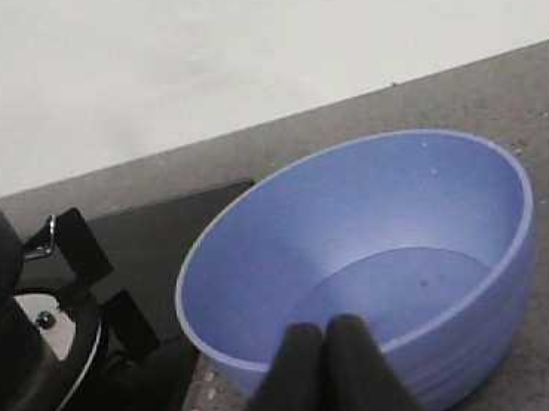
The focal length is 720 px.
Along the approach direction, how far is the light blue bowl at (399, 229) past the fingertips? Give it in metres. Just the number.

0.226

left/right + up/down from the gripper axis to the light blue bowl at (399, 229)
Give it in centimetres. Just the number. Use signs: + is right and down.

(+3.8, +7.9)

